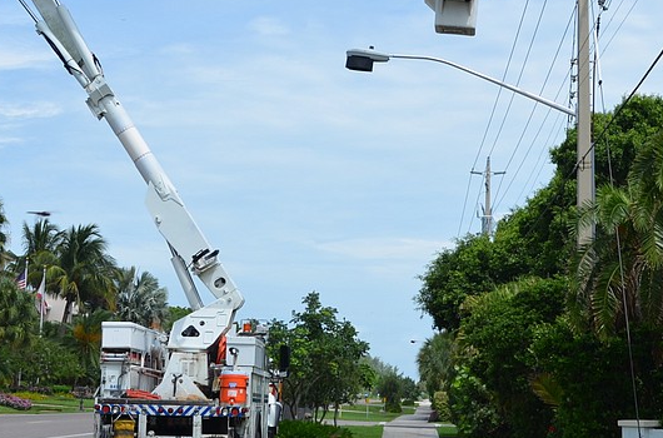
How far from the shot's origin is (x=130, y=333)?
2096cm

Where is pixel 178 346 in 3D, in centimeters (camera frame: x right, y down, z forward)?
(-244, 202, 2053)

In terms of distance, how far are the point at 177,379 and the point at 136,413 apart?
122cm

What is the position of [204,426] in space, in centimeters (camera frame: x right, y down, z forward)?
(-192, 315, 1962)

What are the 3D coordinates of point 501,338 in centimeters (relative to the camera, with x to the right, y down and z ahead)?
(339, 238, 2499)

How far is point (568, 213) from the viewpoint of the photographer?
28.5m

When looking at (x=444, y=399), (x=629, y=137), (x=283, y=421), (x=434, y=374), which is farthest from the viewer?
(x=434, y=374)

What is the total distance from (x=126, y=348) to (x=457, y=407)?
730 inches

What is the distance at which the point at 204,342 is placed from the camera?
20494mm

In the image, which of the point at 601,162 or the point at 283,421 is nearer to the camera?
the point at 283,421

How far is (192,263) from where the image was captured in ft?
68.4

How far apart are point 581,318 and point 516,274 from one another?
63.8 feet

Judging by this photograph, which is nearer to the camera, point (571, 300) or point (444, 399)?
point (571, 300)

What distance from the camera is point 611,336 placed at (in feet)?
66.3

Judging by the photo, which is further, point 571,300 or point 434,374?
point 434,374

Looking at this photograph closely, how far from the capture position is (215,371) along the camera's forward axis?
2077 centimetres

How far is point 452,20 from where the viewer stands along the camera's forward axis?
1367 cm

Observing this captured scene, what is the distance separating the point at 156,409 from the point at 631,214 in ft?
25.7

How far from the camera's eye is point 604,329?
19921mm

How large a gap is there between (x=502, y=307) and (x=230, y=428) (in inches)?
348

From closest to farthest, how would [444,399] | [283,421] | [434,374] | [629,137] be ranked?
[283,421]
[629,137]
[444,399]
[434,374]

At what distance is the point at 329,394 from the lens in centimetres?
3647

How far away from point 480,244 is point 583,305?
72.8ft
